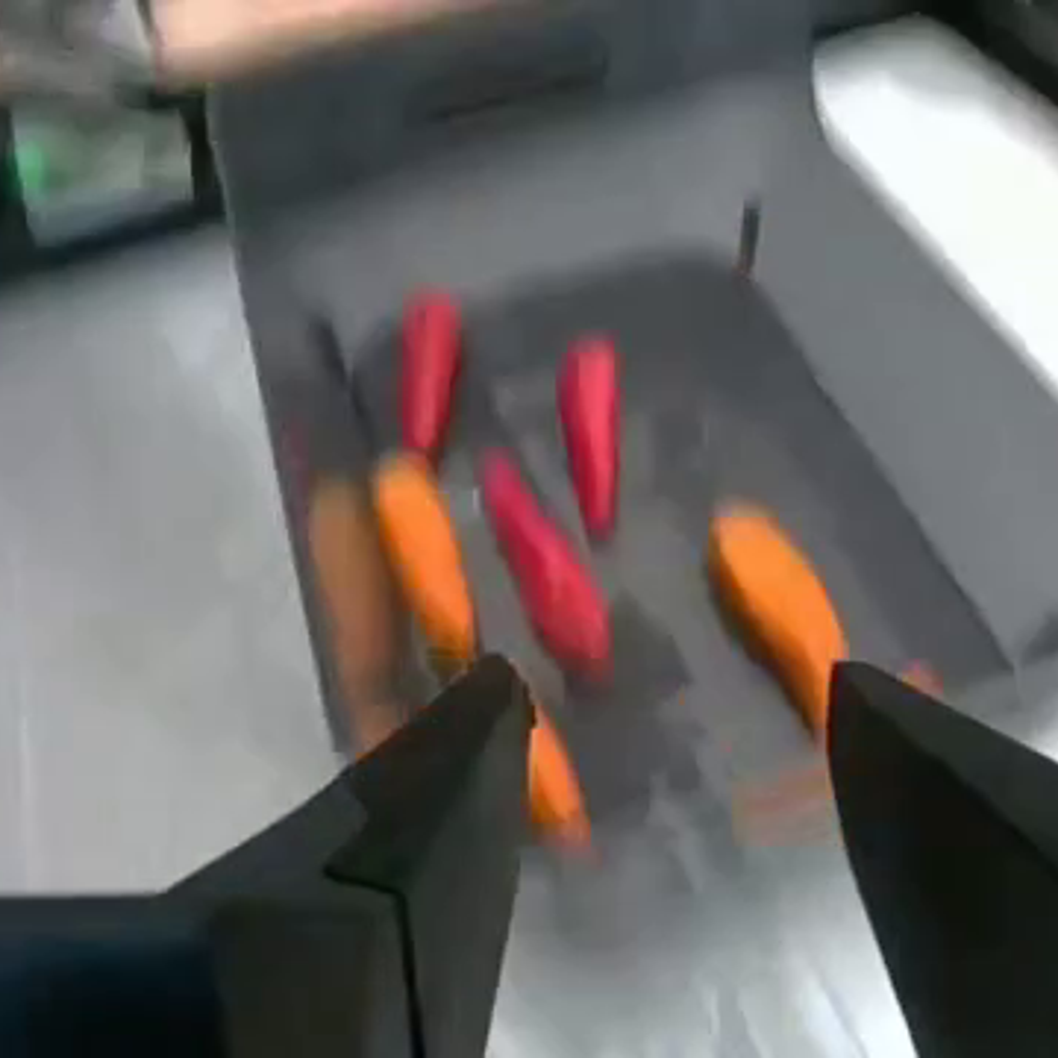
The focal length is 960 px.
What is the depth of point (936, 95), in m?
0.358
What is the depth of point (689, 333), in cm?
27.2
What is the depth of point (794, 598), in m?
0.205
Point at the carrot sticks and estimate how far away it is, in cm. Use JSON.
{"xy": [533, 577], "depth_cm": 21.7}
